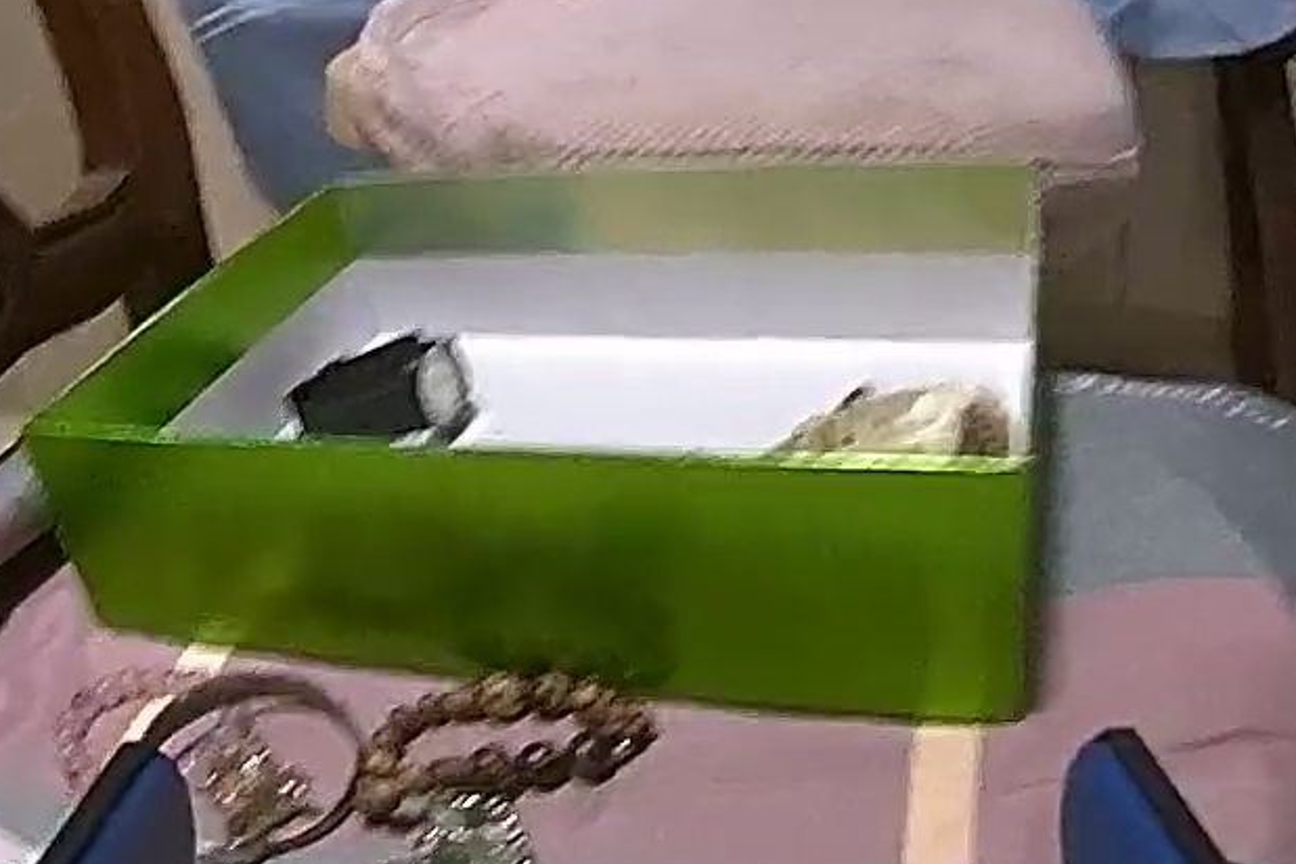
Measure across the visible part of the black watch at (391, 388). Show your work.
Real size ≈ 6.8 cm
Edges: (292, 388), (472, 388)
Size in pixels = 472 − 292 = 180 px
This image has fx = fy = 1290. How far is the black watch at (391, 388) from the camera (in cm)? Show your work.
Depth = focal length × real size ÷ size in pixels = 1290 × 6.8 ÷ 180 = 48.7 cm
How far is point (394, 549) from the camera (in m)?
0.318
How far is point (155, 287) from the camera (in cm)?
47.7
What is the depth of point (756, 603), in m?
0.293
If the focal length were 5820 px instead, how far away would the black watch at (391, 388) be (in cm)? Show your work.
Depth = focal length × real size ÷ size in pixels = 5820 × 6.8 ÷ 180 = 219.9 cm
